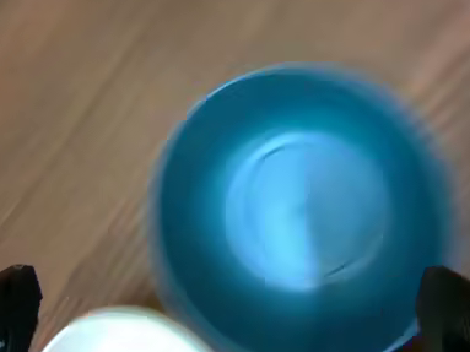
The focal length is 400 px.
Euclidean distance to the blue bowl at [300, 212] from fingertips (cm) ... 18.5
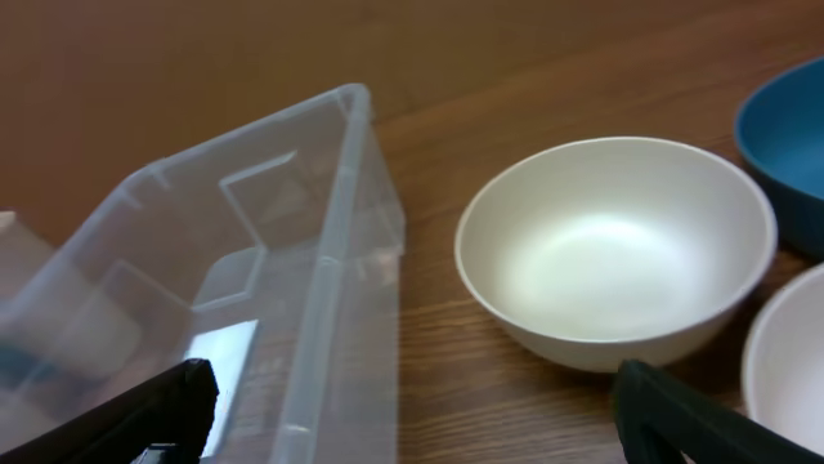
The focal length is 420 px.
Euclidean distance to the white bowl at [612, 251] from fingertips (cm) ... 25.4
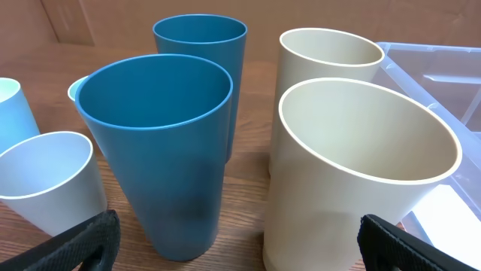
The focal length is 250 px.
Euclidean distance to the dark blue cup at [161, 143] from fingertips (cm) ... 5.5
